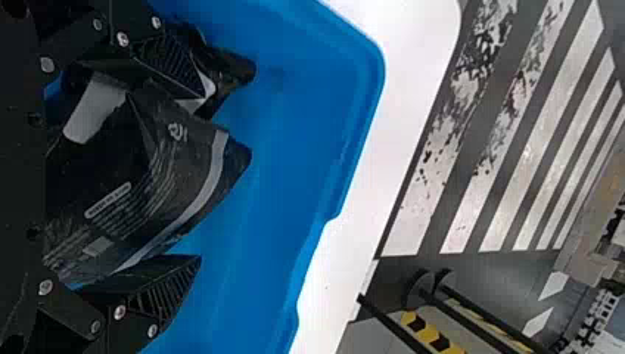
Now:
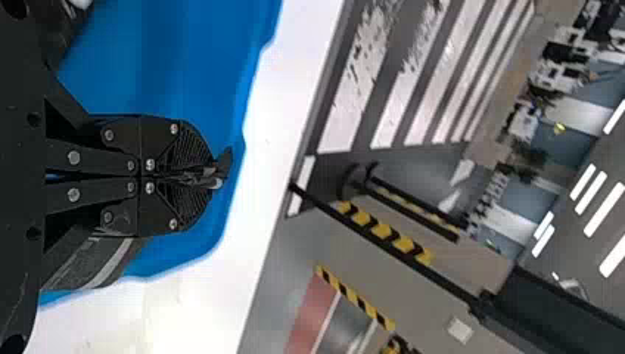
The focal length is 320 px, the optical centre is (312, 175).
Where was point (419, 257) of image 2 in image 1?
out of view
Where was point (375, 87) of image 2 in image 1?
[445, 190]
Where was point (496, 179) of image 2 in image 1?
[601, 298]
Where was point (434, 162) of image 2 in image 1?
[516, 273]
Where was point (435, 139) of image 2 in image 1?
[516, 246]
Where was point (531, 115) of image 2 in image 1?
out of view
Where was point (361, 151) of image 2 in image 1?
[429, 256]
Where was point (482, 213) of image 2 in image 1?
[586, 340]
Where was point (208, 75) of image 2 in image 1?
[267, 240]
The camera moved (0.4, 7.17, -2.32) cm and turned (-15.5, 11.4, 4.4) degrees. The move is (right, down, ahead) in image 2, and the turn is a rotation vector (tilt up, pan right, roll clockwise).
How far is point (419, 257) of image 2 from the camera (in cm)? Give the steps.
Same point in image 1: out of view, so can't triangulate
Estimated depth ≈ 226.4 cm
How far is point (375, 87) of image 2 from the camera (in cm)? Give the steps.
Same point in image 1: (445, 190)
Lens distortion: small
With the camera's turn undone = (445, 190) rotated by (15.5, -11.4, -4.4) degrees = (375, 96)
Parallax in y = 96 - 87 = 9 px, too small to triangulate
Estimated depth ≈ 217.8 cm
